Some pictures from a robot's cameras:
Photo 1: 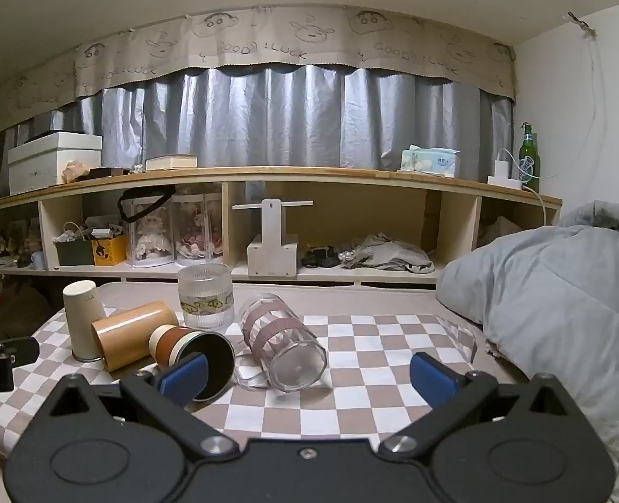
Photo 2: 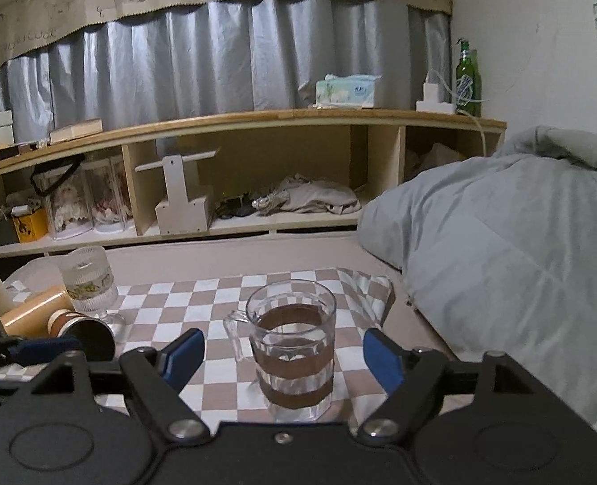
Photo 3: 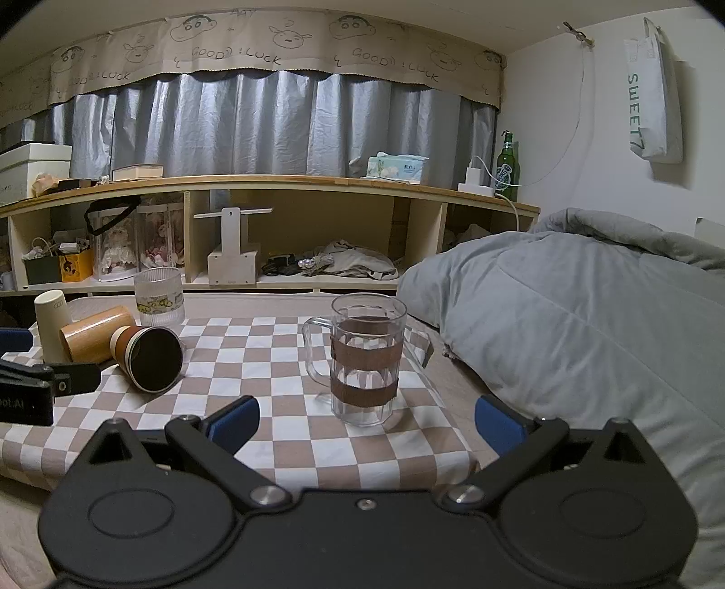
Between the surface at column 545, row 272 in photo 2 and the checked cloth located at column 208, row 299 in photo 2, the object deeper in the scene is the checked cloth located at column 208, row 299 in photo 2.
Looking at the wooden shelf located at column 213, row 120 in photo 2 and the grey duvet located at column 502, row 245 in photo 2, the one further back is the wooden shelf.
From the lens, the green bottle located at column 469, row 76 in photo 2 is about 847 mm away.
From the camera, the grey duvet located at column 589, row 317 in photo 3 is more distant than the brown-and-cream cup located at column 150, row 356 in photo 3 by 78 mm.
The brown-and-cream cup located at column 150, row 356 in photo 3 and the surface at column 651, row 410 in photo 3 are 602 mm apart.
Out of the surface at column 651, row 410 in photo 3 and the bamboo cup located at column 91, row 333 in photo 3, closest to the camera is the surface at column 651, row 410 in photo 3.
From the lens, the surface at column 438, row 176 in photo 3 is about 1144 mm away.
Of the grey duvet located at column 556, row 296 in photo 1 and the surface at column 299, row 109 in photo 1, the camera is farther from the surface at column 299, row 109 in photo 1.
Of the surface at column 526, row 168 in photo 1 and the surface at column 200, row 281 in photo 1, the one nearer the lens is the surface at column 200, row 281 in photo 1.
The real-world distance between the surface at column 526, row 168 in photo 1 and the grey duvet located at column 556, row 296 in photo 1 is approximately 687 mm.
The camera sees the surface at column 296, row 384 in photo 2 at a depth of 266 mm.
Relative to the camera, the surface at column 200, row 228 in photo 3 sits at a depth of 828 mm.
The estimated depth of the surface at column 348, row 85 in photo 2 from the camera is 832 mm.
